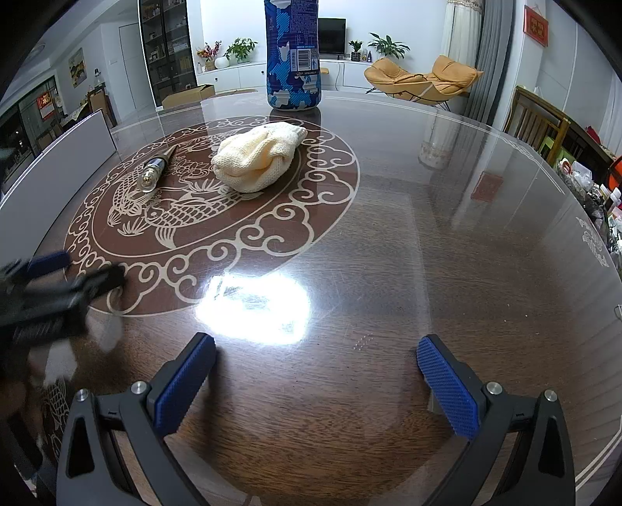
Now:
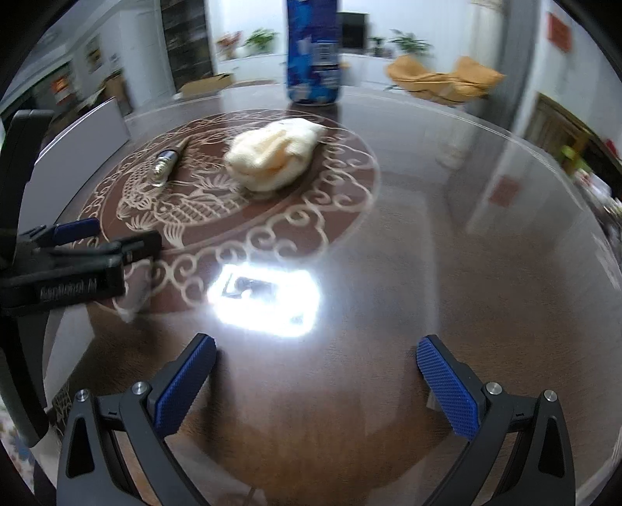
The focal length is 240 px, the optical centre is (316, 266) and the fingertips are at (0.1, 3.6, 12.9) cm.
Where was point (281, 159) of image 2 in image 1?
[266, 160]
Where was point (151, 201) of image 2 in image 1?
[141, 207]
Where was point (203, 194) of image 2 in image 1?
[192, 197]
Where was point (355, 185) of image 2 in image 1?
[338, 182]
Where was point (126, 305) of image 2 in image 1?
[121, 307]
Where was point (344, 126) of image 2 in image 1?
[324, 128]
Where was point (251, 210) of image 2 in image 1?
[239, 210]
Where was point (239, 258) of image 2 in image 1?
[230, 254]
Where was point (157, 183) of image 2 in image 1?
[147, 189]
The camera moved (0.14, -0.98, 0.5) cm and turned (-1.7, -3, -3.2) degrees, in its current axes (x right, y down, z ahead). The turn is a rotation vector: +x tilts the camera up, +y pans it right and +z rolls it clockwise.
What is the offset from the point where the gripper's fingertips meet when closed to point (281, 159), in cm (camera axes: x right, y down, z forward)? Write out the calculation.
Match in image 1: (266, 160)
Lens distortion: small
Corrected for the turn = (266, 160) rotated by (1.7, 3, 3.2) degrees = (285, 150)
Disparity in y = 150 - 159 = -9 px, too small to triangulate
Depth by eye ≈ 17.3 cm
Right of the camera ≈ -2.7 cm
Down from the camera ≈ -8.3 cm
Offset = (right, down, depth) - fingertips = (-2.7, -8.3, 17.3) - (0.1, 3.6, 12.9) = (-2.8, -11.9, 4.4) cm
Between the fingers? no
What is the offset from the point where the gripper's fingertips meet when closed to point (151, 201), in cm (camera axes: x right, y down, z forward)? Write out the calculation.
Match in image 1: (141, 207)
Lens distortion: too large to triangulate
Depth by eye ≈ 18.9 cm
Right of the camera ≈ -16.2 cm
Down from the camera ≈ -6.3 cm
Offset = (right, down, depth) - fingertips = (-16.2, -6.3, 18.9) - (0.1, 3.6, 12.9) = (-16.3, -9.9, 6.0) cm
Between the fingers? no
